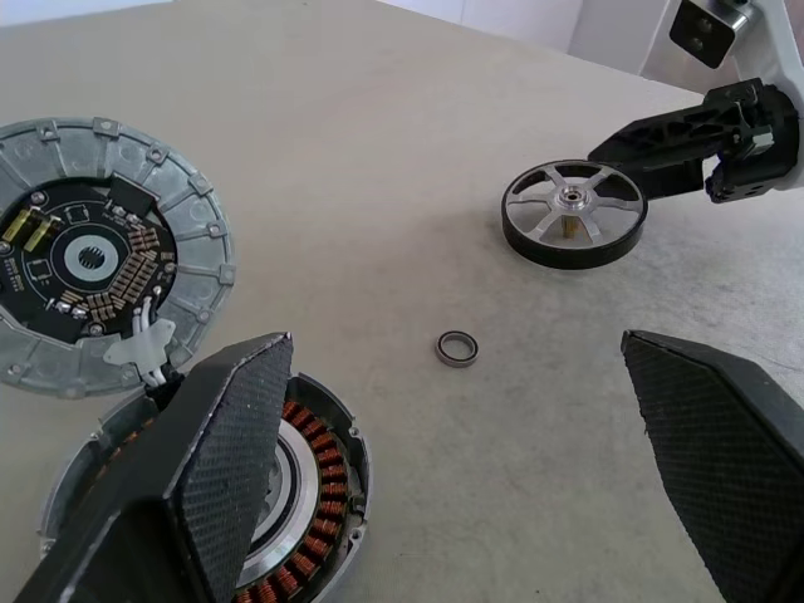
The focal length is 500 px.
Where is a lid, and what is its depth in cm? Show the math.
Position in the image: (118, 256)
Opposite edges: (118, 123), (118, 391)
Size in pixels = 391 - 123 = 268 px
Real size ≈ 7.9 cm
Distance = focal length × real size / size in pixels = 500 × 7.9 / 268 = 14.7 cm
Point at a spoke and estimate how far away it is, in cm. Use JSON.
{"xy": [607, 201], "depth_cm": 27.2}
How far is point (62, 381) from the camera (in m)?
0.14
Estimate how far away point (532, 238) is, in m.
0.26
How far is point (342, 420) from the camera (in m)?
0.16
